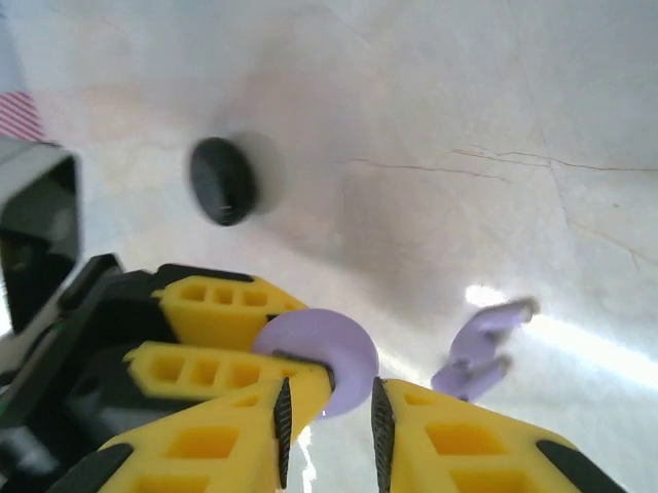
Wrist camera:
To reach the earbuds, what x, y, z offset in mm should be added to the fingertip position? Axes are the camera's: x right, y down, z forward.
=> [51, 2, 45]
